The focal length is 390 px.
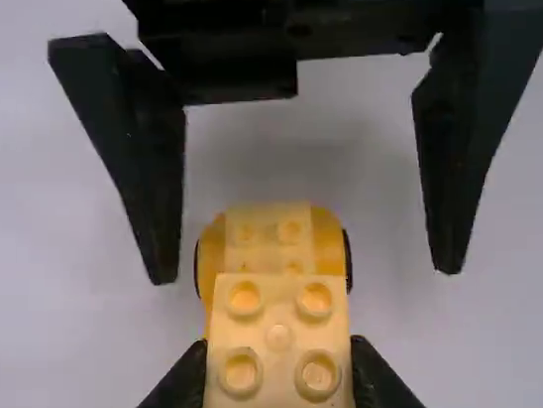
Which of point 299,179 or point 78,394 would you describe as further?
point 299,179

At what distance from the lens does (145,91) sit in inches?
4.95

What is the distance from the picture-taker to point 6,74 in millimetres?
264

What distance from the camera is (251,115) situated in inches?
8.94

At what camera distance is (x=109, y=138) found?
0.115m

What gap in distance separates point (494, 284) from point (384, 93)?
0.123 metres

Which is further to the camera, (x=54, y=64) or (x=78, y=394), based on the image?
(x=78, y=394)

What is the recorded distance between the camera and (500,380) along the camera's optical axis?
0.470 feet

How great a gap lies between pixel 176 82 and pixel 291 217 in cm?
6.8

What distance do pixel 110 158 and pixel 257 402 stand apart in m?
0.081

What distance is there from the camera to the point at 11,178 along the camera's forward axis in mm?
215

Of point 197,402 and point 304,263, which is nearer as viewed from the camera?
point 197,402

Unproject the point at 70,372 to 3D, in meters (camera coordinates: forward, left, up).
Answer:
(0.157, 0.083, -0.069)

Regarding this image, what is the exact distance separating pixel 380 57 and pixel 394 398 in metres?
0.228

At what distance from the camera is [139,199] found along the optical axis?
0.395ft

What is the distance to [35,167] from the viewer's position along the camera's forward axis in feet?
0.714

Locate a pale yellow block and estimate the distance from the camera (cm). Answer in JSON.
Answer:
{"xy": [278, 334], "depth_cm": 8.5}

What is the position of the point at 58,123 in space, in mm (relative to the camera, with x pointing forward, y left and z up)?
(235, 128, 48)
